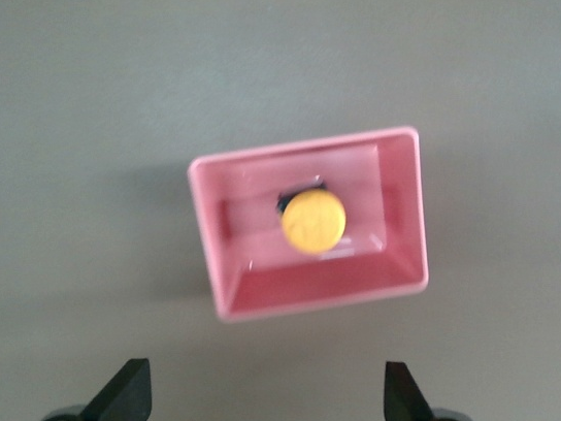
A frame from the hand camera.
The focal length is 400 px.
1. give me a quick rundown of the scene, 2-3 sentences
A pink rectangular container sits on a plain grey surface, seen from above. Inside it is a round yellow piece with a small dark part beside it. Two black gripper fingers show at the bottom edge of the frame.
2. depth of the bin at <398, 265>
It's roughly 30.7 cm from the lens.
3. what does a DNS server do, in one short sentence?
It translates domain names into IP addresses.
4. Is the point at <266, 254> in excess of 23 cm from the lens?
yep
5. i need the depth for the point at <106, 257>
Its depth is about 32.5 cm.
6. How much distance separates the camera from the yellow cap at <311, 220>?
About 24.1 cm from the camera.
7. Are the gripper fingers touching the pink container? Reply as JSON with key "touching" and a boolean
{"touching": false}
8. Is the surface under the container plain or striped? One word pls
Plain
